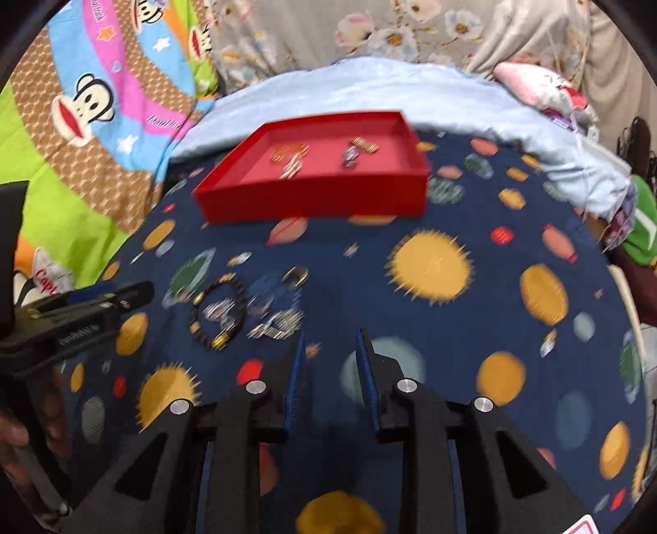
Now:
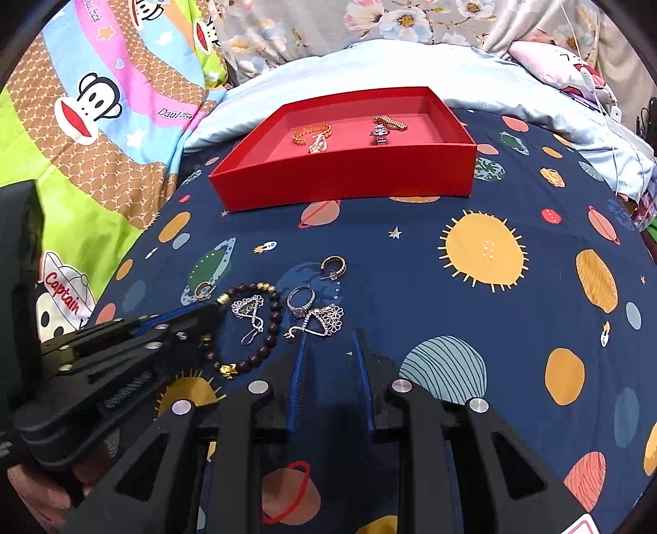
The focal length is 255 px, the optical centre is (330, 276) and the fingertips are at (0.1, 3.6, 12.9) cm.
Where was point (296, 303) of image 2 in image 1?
[260, 308]
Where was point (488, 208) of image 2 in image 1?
[441, 225]
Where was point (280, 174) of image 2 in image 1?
[255, 194]
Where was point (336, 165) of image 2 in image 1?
[305, 189]
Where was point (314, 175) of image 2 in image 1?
[286, 197]
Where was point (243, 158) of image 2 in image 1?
[225, 174]
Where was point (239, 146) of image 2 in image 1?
[221, 164]
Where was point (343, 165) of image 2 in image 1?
[311, 189]
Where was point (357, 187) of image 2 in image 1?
[323, 207]
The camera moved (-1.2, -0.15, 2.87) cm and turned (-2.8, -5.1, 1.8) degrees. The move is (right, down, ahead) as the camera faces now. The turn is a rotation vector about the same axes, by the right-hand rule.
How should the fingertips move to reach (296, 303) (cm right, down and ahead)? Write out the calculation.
Match in image 1: (260, 308)
Lens distortion: small
With the camera's turn undone = (260, 308) rotated by (2.8, 5.1, -1.8) degrees = (285, 297)
Disparity in x = 285 − 296 = -11 px
Pixels from centre = 285 − 330 = -45 px
Depth = (focal length × move right − pixels from centre × move ahead) / disparity = (255 × (-1.2) − (-45) × 2.87) / (-11) = (-306 − (-129.15)) / (-11) = -176.85 / (-11) = 16.1 cm
Right of the camera = (x − centre x) × depth / focal length = (296 − 330) × 16.1 / 255 = -2.1 cm
Down from the camera = (y − centre y) × depth / focal length = (303 − 276) × 16.1 / 255 = 1.7 cm
Offset = (right, down, depth) − fingertips = (-2.1, 1.7, 16.1) − (0.1, 3.6, 12.9) = (-2.2, -1.9, 3.2) cm
Between the fingers? no
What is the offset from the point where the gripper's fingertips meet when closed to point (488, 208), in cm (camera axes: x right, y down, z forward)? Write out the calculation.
Match in image 1: (441, 225)
Lens distortion: too large to triangulate
Depth by eye ≈ 17.8 cm
Right of the camera ≈ 13.2 cm
Down from the camera ≈ -5.8 cm
Offset = (right, down, depth) − fingertips = (13.2, -5.8, 17.8) − (0.1, 3.6, 12.9) = (13.1, -9.4, 4.9) cm
Between the fingers? no
